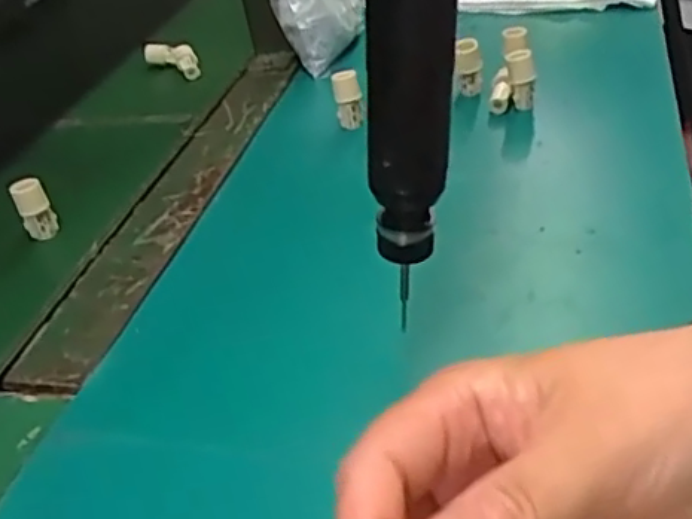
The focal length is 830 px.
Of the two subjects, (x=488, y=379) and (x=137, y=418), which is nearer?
(x=488, y=379)

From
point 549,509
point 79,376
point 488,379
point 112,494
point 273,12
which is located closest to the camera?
point 549,509

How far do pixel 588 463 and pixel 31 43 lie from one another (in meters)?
1.09

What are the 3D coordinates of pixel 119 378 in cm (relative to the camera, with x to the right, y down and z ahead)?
(-11.3, 5.9, 41.3)

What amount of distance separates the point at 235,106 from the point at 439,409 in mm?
487

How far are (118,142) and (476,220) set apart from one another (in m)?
0.34

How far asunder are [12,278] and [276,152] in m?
0.21

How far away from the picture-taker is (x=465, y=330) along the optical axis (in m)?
0.43

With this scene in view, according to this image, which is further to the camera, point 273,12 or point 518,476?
point 273,12

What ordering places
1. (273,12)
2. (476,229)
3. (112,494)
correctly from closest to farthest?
(112,494) < (476,229) < (273,12)

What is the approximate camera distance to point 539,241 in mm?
473

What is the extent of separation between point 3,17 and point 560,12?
2.232 ft

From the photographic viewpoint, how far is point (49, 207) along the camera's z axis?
1.786 ft

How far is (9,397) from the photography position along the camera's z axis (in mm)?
419

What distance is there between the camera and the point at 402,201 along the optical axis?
1.099 feet

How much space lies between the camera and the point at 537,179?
0.53 meters

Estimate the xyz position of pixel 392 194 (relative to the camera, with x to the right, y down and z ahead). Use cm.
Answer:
(1.9, -2.6, 33.3)

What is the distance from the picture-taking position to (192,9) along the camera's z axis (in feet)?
2.87

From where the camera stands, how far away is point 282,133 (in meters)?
0.62

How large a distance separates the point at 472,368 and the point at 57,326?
29.7 centimetres

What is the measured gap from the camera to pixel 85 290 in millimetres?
479

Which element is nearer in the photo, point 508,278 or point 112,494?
point 112,494

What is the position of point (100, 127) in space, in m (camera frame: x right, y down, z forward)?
(-0.202, -0.109, 0.686)
